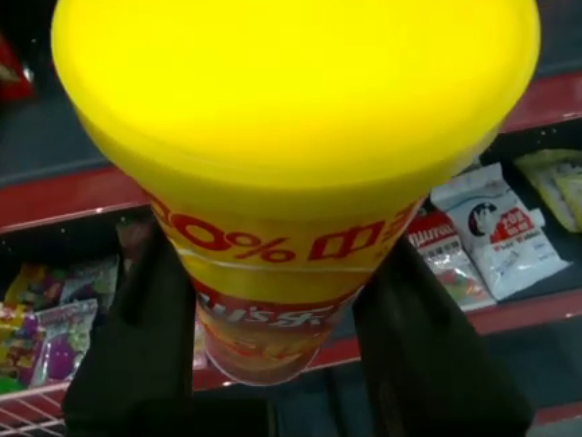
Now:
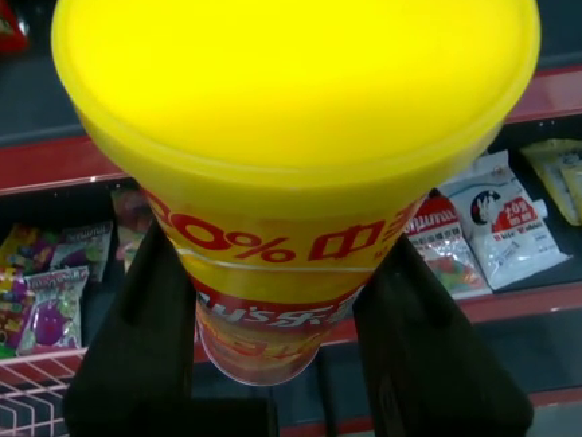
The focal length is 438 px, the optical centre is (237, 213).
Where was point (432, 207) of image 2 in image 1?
[429, 222]
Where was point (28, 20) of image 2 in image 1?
[33, 68]
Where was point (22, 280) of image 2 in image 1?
[32, 316]
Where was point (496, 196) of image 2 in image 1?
[492, 208]
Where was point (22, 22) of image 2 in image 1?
[27, 69]
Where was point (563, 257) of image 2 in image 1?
[564, 264]
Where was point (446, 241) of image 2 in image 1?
[447, 255]
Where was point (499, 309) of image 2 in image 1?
[505, 320]
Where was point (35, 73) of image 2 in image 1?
[40, 115]
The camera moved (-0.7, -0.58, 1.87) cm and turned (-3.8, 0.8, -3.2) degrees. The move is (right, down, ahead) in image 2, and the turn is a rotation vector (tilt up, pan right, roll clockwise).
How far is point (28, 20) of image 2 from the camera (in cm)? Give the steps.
Match in image 1: (33, 68)
Lens distortion: small
Without the rotation = (33, 68) rotated by (3.8, -0.8, 3.2) degrees = (30, 22)
Parallax in x = 30 - 28 = 2 px, too small to triangulate
Depth: about 50.4 cm
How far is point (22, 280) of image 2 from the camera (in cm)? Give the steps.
Match in image 1: (32, 316)
Lens distortion: small
Without the rotation = (32, 316) rotated by (3.8, -0.8, 3.2) degrees = (22, 275)
Parallax in y = 275 - 280 = -5 px, too small to triangulate
Depth: about 75.6 cm
